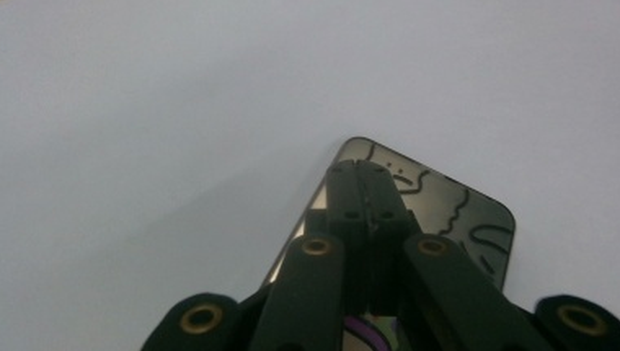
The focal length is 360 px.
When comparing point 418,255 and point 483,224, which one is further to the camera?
point 483,224

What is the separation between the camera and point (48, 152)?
14.9cm

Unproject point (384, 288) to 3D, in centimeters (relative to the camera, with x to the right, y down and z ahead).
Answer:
(1.6, 2.4, 7.6)

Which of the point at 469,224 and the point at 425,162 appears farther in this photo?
the point at 425,162

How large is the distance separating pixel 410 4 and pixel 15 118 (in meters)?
0.215

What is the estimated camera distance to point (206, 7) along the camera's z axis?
19.6 cm

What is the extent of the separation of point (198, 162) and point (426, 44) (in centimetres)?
14.2

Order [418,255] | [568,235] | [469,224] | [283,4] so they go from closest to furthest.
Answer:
[418,255]
[469,224]
[568,235]
[283,4]

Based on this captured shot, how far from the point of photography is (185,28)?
0.188 metres

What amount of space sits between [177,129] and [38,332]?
8.8cm

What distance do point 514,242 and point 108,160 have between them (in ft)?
0.577

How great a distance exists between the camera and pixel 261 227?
5.64 inches

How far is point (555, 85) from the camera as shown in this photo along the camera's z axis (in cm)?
19.5

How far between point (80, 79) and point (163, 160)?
6.1cm

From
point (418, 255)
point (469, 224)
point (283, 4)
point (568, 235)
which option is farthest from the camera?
point (283, 4)

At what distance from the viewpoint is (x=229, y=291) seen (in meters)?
0.131

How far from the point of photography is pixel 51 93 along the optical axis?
0.162 metres

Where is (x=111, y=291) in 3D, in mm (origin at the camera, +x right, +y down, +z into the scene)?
(-70, 41, 128)

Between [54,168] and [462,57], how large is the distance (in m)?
0.208

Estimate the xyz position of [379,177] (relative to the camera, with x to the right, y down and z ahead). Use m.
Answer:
(0.018, 0.000, 0.091)

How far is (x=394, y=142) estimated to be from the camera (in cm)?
16.7

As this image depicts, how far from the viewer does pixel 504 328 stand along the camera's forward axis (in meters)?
0.049

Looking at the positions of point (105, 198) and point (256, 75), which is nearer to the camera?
point (105, 198)
